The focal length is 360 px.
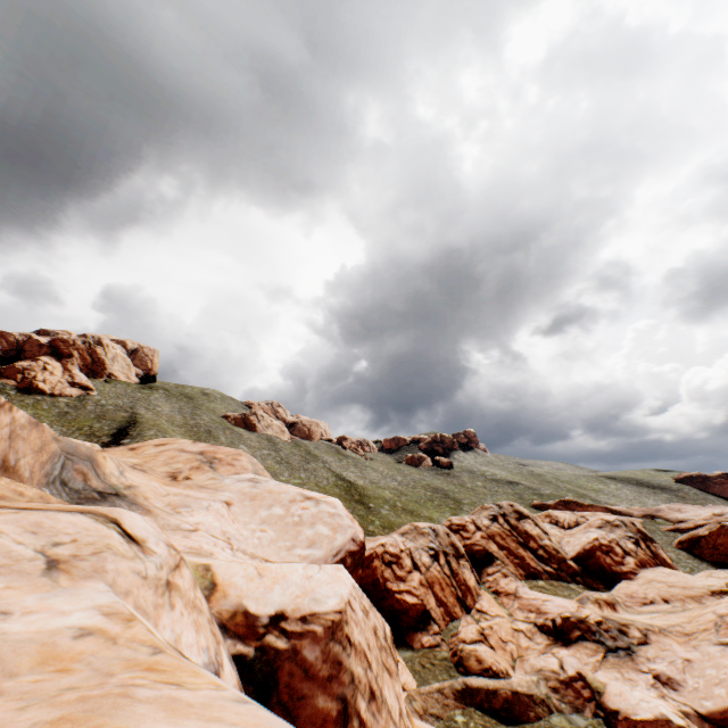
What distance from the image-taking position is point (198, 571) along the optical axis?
9844mm

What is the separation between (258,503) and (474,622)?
27637 mm

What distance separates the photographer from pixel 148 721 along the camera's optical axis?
2.58 m

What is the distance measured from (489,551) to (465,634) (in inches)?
621

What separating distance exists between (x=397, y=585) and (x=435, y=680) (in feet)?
24.7

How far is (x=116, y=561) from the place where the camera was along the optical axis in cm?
644

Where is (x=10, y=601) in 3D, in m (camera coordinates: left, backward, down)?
(4.50, -4.64, 3.02)

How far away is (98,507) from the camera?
832cm

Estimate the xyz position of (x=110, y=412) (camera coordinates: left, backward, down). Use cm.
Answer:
(5028, -7231, 960)

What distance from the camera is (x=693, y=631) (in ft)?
96.4

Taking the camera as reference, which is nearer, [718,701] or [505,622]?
[718,701]

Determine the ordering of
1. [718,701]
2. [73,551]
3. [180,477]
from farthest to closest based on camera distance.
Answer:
[718,701] > [180,477] > [73,551]

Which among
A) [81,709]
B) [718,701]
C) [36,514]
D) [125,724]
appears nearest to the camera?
[125,724]

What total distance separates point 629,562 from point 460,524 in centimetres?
2037

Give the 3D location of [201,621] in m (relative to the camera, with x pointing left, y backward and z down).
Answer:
(3.42, -7.68, 5.44)

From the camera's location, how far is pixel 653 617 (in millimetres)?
33562

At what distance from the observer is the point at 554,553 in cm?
4581

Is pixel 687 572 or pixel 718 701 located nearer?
pixel 718 701

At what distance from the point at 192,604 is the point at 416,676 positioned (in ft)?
90.2

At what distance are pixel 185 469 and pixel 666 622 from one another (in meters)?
41.1

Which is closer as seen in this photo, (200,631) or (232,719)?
(232,719)

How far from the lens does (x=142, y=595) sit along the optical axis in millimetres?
6395

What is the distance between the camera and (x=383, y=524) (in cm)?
5472
